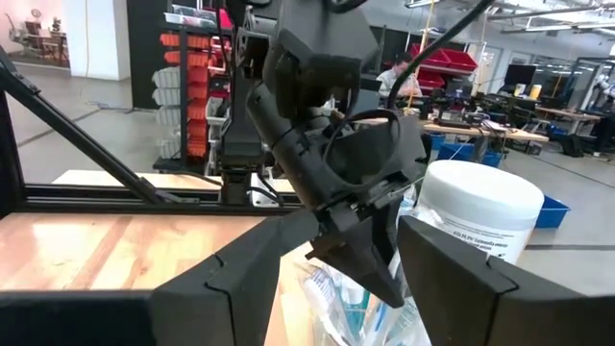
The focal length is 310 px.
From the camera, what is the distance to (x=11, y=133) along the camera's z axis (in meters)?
0.48

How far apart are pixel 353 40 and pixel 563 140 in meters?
6.49

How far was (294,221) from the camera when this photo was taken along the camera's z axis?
18.5cm

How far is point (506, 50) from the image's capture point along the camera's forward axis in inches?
183.55

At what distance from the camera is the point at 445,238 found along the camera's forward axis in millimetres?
85

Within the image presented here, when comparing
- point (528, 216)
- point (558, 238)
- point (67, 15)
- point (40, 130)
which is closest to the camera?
point (528, 216)

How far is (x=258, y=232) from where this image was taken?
90 mm

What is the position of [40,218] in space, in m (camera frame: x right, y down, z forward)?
(-0.433, 0.071, 0.495)

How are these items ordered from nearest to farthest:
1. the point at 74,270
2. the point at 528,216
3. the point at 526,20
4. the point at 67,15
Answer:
the point at 528,216 → the point at 74,270 → the point at 67,15 → the point at 526,20

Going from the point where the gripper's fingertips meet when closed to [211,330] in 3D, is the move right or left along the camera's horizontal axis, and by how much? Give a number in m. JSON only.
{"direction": "left", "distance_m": 0.027}

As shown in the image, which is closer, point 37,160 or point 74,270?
point 74,270

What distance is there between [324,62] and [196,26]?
2542 mm

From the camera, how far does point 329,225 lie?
0.686 feet

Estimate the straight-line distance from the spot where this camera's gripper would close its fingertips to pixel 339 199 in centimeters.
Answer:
10.5

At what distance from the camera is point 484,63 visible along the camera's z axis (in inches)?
185.87

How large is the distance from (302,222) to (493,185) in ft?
0.66

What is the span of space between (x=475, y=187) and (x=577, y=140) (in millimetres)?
6421

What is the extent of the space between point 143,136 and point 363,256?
364.1cm

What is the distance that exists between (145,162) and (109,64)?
266.4 centimetres

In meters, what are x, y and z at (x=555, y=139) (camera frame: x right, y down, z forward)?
(4.127, -0.582, 5.141)

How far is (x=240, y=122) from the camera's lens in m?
0.52

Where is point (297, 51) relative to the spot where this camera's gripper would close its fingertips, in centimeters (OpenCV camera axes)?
(-1.7, -9.0, 7.2)

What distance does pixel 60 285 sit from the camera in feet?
1.24

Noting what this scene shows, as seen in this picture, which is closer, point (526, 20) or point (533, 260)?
point (533, 260)

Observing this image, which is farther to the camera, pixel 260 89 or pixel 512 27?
pixel 512 27

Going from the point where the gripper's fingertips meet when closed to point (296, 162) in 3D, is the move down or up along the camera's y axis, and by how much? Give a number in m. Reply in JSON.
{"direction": "up", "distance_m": 0.027}

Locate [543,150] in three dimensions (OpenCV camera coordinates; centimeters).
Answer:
(413.8, -42.8, 543.3)
